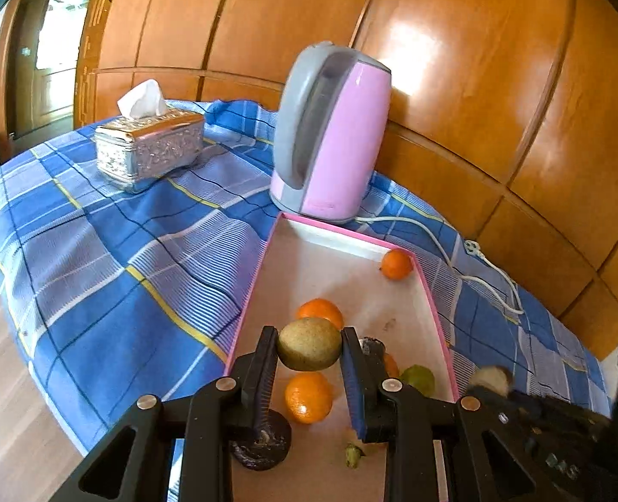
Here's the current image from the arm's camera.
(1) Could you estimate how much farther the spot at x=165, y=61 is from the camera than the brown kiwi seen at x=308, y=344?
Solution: 45.4 cm
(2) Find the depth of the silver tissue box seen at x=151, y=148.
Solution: 31.0 cm
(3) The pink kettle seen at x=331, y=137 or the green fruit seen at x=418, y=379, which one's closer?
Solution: the green fruit
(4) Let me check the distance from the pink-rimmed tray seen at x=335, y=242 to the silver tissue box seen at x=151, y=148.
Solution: 29.5 cm
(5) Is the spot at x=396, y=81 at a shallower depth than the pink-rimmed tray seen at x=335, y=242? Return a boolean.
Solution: false
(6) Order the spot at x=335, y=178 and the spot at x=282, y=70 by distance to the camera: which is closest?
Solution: the spot at x=335, y=178
